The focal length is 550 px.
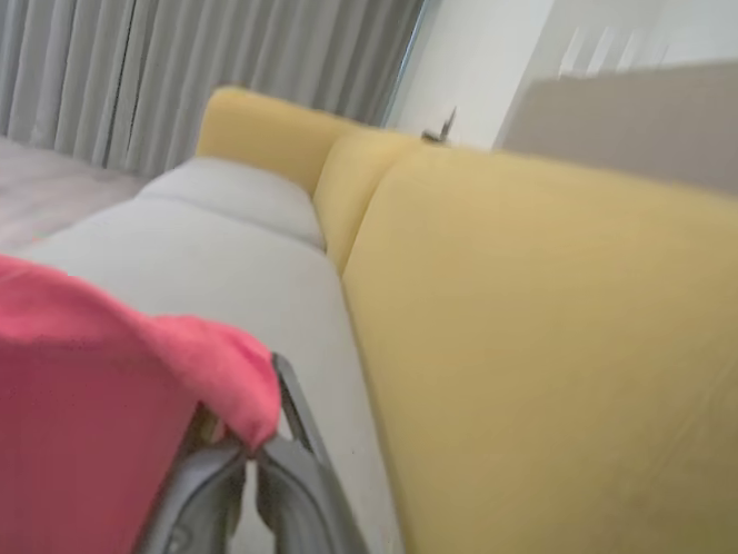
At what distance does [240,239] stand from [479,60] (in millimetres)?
1235

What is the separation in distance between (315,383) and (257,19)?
10.020 ft

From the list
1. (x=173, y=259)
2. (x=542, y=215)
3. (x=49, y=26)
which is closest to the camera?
(x=542, y=215)

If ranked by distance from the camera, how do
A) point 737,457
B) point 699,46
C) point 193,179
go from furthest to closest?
point 193,179 > point 699,46 > point 737,457

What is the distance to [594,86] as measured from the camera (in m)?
1.254

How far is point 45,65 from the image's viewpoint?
306.1 centimetres

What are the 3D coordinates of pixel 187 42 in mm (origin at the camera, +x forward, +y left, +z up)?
(3162, 1052, 1370)

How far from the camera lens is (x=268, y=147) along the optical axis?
2531 mm

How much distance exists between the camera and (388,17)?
3.312 m

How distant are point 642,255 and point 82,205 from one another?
233.4 cm

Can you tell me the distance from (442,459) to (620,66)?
1347 mm

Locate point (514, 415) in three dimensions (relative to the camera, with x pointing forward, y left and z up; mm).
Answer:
(484, -119, -116)

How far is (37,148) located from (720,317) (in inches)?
141.28

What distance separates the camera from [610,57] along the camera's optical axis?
156.3cm

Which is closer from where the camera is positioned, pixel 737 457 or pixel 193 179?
pixel 737 457

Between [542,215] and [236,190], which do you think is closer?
[542,215]

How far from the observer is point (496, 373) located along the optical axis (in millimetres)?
535

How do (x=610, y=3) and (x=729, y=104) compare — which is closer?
(x=729, y=104)

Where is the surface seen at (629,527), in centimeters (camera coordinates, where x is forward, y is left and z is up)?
(36.9, -16.2, -15.9)

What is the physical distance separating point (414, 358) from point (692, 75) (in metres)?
0.639

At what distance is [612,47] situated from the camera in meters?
1.558

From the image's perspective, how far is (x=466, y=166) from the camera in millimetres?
964

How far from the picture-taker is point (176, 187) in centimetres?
153.8
